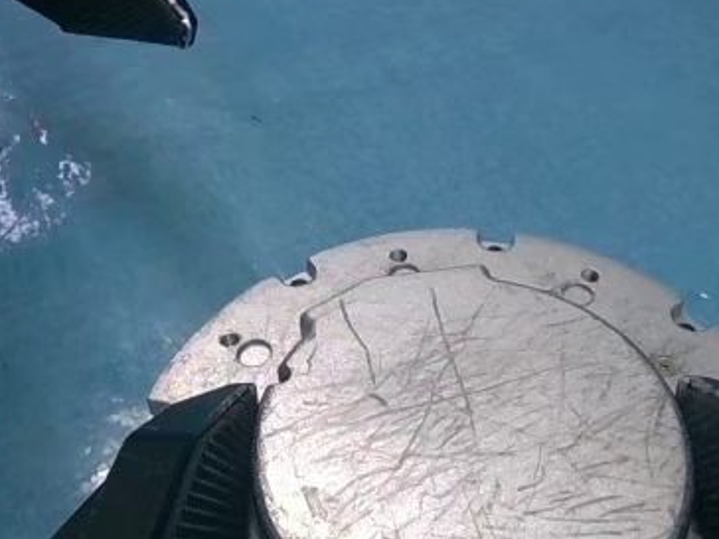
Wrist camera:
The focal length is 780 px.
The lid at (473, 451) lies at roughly 9.4 centimeters from the camera.
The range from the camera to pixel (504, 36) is 30.6 centimeters.
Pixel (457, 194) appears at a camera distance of 24.3 centimeters.
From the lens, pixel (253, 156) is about 25.4 centimeters away.
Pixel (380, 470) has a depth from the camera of 9.2 centimeters.
